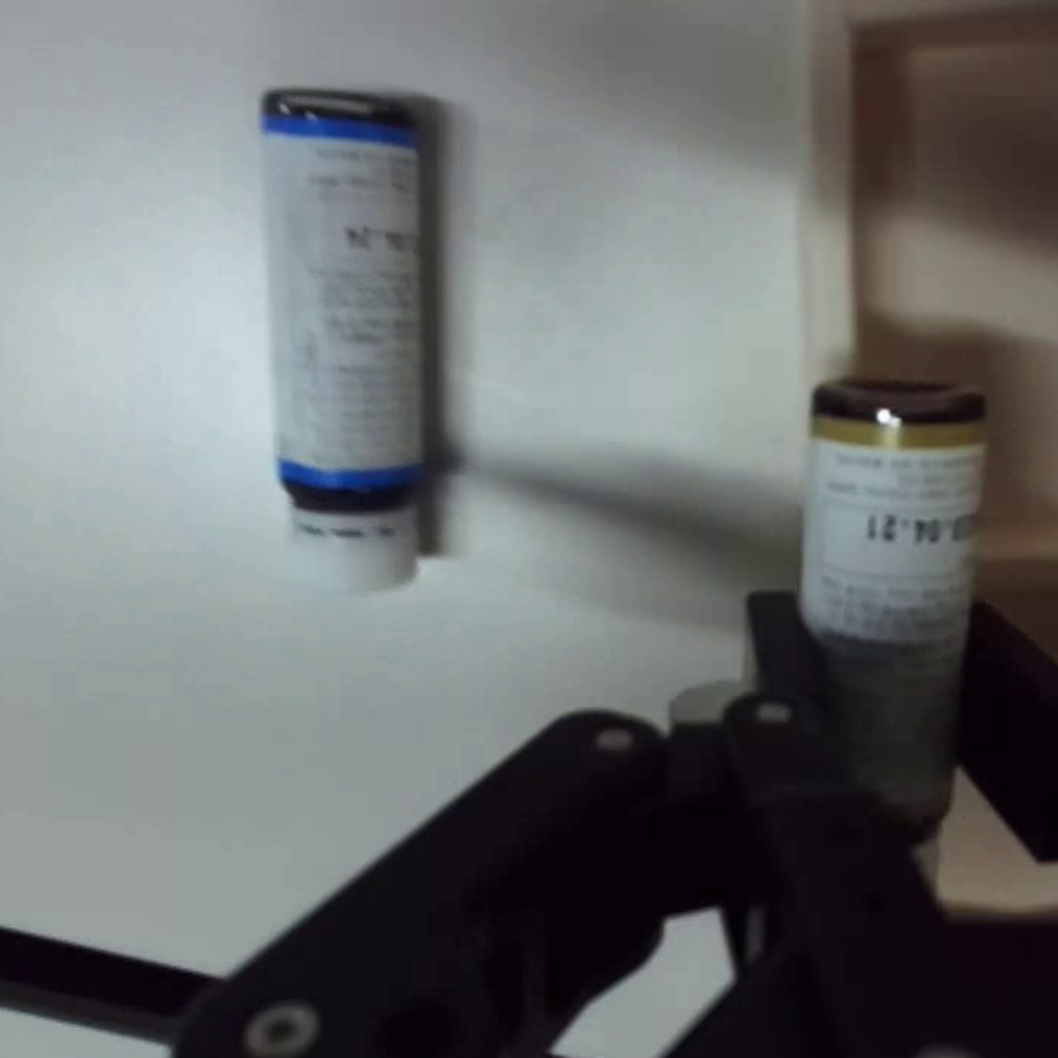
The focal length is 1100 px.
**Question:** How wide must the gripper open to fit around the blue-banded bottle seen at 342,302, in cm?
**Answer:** about 2.4 cm

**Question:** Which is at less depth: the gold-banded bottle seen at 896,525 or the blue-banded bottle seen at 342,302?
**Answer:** the gold-banded bottle

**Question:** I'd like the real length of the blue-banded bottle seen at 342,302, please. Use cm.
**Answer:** about 8.0 cm

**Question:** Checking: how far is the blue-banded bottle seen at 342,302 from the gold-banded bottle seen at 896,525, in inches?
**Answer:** about 3.8 in

